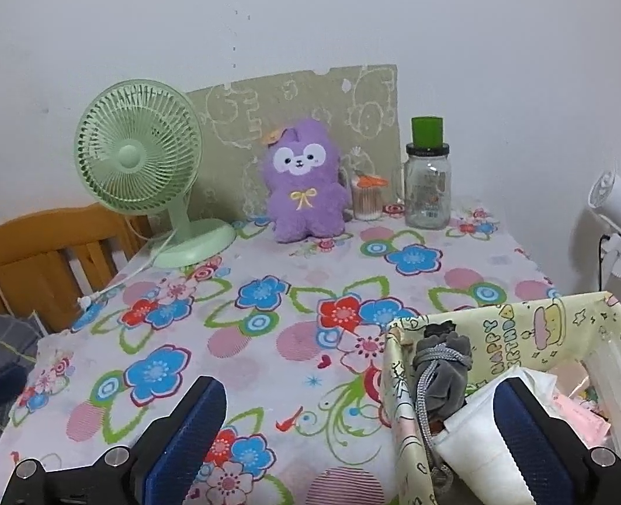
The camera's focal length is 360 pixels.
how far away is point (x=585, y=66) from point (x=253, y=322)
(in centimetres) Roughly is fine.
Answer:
The distance is about 82 centimetres.
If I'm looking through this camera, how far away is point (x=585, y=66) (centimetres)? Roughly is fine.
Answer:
Maybe 53 centimetres.
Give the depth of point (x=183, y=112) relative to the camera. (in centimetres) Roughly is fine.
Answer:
Its depth is about 48 centimetres.
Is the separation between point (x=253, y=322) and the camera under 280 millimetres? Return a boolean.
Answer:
False
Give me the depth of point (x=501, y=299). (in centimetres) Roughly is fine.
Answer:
39 centimetres from the camera.
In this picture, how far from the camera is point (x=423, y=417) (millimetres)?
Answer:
Maybe 174 millimetres.
